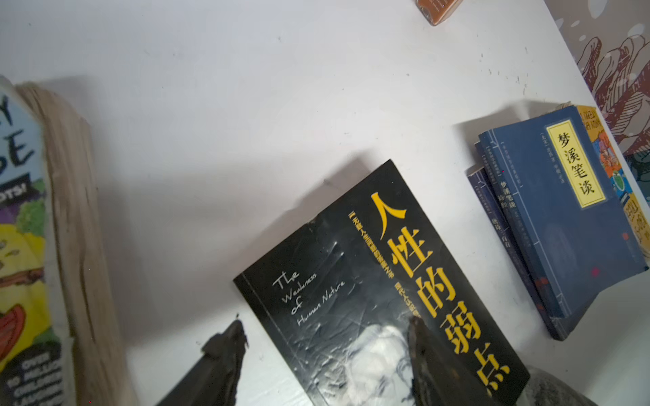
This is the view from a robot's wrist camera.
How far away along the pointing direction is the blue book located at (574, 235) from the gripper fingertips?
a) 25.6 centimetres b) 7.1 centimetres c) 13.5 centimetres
c
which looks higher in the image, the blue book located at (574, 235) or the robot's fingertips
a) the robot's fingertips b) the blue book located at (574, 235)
b
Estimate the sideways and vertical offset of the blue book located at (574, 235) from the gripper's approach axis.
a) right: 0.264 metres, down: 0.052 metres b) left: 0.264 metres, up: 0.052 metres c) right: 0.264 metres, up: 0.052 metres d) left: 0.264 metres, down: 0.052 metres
a
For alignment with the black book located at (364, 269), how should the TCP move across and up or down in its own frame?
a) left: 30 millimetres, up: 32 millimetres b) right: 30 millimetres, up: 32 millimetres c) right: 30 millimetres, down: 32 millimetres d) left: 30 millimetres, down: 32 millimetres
c
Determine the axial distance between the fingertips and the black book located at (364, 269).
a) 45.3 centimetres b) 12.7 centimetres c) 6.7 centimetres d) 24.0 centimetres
c
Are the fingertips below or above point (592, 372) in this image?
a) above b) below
a
